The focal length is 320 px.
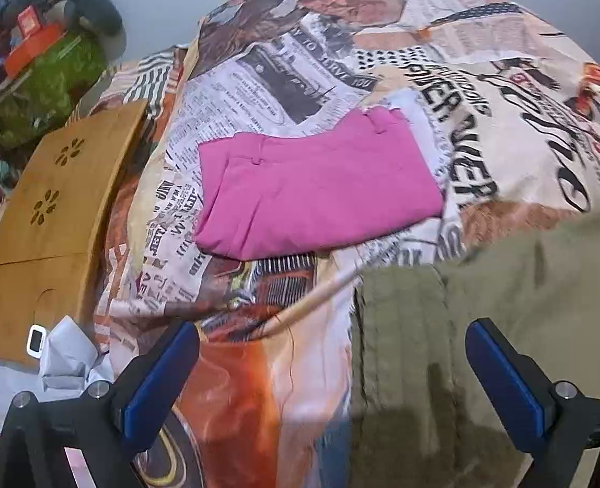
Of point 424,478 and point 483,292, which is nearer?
point 424,478

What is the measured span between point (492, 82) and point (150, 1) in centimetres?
139.7

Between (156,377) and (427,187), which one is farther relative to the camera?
(427,187)

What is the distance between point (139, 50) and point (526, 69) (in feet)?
5.030

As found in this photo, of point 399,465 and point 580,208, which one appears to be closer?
point 399,465

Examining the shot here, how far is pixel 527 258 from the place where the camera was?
16.6 cm

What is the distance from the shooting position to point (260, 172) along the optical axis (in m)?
0.354

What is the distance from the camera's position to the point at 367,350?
176mm

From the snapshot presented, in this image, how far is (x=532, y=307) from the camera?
0.506ft

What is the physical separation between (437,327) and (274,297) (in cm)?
15.6

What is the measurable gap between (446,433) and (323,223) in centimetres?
21.5

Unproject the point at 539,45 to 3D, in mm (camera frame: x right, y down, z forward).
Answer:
(406, -345, 359)

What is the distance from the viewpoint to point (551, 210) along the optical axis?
234mm

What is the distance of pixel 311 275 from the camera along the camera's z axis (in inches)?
12.11

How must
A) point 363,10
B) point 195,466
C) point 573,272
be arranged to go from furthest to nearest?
1. point 363,10
2. point 195,466
3. point 573,272

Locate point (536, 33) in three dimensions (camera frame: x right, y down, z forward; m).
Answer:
(0.410, -0.374, 0.360)

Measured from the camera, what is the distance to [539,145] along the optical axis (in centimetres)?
25.1

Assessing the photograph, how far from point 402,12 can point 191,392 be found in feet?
2.146

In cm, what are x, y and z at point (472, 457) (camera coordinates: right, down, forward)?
(8.2, 10.8, 11.6)

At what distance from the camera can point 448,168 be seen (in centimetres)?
29.1

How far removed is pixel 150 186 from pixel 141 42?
1281mm

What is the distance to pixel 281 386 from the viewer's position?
0.247 metres

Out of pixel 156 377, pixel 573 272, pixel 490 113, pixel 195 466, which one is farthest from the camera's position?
pixel 490 113
